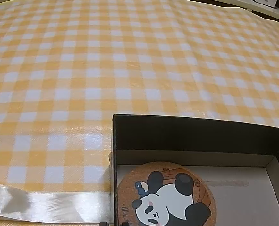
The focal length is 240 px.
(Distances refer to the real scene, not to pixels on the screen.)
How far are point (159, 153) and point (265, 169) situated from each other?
0.134m

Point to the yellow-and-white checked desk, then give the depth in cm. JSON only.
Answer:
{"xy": [82, 73], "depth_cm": 32.9}

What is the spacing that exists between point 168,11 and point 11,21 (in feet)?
1.074

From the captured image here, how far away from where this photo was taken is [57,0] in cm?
50.9

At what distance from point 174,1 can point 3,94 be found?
451 mm

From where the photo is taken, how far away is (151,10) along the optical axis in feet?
1.627

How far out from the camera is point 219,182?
0.773 feet

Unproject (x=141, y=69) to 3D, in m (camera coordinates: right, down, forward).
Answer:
(0.003, -0.065, 0.352)

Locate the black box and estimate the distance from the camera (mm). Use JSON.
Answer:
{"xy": [201, 130], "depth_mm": 209}

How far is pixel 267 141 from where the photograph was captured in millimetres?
225

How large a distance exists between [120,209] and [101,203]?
21 mm

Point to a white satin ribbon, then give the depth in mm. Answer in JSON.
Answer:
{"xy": [48, 204], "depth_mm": 194}

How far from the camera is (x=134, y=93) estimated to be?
1.035 ft

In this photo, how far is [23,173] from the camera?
212 millimetres

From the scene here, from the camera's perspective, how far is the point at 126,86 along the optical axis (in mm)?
323

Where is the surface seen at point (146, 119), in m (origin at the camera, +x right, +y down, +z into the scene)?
(0.005, 0.005, 0.197)

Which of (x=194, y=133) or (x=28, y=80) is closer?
(x=194, y=133)

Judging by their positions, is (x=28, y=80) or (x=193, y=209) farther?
(x=28, y=80)

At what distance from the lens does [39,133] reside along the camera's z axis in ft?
0.821

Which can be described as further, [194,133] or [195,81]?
[195,81]
